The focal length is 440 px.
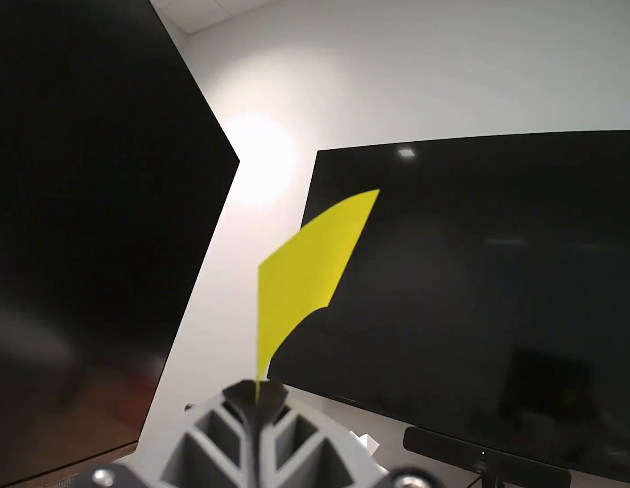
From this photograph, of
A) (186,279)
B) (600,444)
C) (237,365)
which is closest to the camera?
(186,279)

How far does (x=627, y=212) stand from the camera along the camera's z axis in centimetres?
117.2

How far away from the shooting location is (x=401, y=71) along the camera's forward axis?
1910 millimetres

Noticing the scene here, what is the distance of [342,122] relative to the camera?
2.00m

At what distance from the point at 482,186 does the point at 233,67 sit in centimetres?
179.2

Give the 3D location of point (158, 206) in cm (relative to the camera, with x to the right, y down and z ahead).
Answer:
(-12.5, -3.2, 34.3)

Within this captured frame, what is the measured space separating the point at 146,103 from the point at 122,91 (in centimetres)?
2.8

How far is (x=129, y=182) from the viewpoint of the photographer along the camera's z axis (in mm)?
296

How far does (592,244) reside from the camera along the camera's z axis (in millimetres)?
1199

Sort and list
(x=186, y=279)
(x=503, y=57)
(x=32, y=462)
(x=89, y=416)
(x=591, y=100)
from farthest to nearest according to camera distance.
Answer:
(x=503, y=57) > (x=591, y=100) > (x=186, y=279) > (x=89, y=416) > (x=32, y=462)

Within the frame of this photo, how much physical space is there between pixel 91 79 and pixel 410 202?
4.518 feet

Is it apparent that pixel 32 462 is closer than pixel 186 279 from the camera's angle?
Yes

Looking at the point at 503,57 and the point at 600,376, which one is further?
the point at 503,57

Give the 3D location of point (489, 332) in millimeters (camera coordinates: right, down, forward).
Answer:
(514, 251, 1275)

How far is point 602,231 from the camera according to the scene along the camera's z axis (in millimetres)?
1194

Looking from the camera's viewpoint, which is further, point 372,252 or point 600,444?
point 372,252

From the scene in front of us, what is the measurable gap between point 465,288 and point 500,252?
0.15 m

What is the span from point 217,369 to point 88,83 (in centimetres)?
189.5

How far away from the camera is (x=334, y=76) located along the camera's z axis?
211.7 centimetres

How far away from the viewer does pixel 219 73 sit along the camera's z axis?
2.65m

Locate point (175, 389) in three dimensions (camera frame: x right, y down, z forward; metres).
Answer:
(-0.694, 0.737, 2.081)

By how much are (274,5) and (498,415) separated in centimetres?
246.6

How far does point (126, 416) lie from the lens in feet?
1.25
